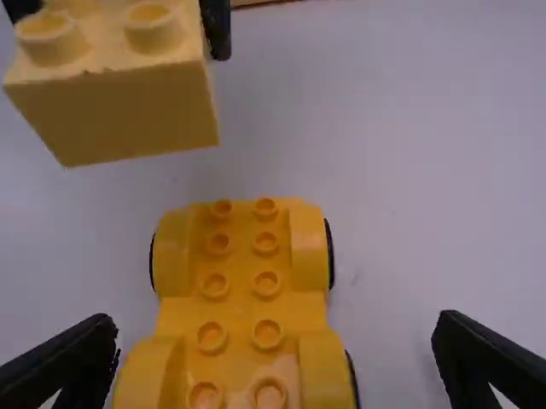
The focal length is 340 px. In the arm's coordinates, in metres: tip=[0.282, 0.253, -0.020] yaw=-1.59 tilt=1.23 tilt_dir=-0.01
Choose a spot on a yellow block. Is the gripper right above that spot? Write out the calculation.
Yellow block: at (243, 340)
Spot straight below the gripper: (276, 330)
Gap right in the picture ≈ -0.009 m
Gap up in the picture ≈ -0.003 m
Picture right, in the arm's axes = (cos(yaw), sin(yaw)) = (cos(-1.59), sin(-1.59)) = (-0.019, -1.000)
Picture up, in the arm's axes = (-sin(yaw), cos(yaw)) = (1.000, -0.019)
Move = gap right × picture right + gap up × picture up = -0.009 × (-0.019, -1.000) + (-0.003) × (1.000, -0.019) = (-0.003, 0.009) m
Goal = tip + move = (0.282, 0.253) + (-0.003, 0.009) = (0.279, 0.262) m
Distance to move = √((-0.003)² + 0.009²) = 0.009 m
Lined up (within 0.02 m)? 0.009 < 0.02, so yes
